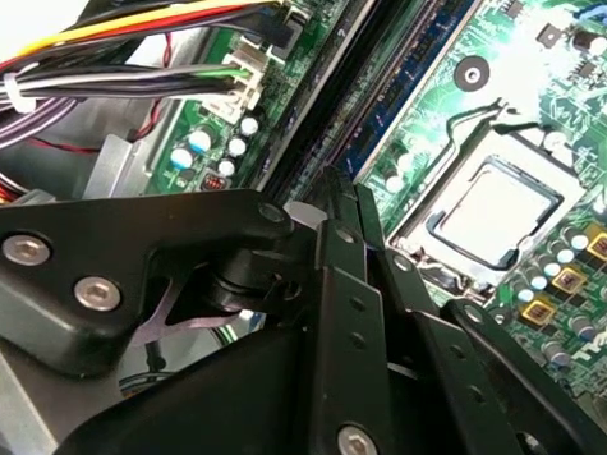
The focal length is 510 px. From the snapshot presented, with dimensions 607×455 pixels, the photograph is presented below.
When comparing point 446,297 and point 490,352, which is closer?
point 490,352

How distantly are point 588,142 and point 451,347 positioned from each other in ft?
0.402

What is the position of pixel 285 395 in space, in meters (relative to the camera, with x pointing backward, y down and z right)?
(-0.077, 0.026, -0.003)

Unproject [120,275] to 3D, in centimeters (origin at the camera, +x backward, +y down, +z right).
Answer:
(-7.9, 0.8, -2.9)

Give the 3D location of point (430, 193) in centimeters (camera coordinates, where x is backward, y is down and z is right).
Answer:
(-18.8, -1.2, 4.7)

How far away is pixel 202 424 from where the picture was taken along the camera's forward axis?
0.218ft

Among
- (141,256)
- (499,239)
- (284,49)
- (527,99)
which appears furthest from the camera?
(499,239)

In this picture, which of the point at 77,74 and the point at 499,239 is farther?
the point at 499,239

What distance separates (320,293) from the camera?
96 mm

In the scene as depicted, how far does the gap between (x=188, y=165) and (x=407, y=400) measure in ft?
0.406

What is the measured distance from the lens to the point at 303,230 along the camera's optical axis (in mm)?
129

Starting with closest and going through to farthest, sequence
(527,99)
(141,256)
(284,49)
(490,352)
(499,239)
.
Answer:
(141,256)
(490,352)
(284,49)
(527,99)
(499,239)

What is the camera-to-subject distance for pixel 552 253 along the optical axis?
0.196 metres

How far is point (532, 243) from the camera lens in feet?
0.639

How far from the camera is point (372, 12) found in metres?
0.157

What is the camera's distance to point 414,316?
4.17 inches

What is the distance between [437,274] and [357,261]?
0.327 ft

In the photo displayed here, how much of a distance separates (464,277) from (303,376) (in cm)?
14.2

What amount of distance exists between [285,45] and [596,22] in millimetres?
99

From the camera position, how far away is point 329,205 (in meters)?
0.152

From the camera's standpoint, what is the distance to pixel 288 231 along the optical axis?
0.386ft

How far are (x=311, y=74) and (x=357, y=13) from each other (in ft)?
0.082

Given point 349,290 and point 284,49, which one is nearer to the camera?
point 349,290
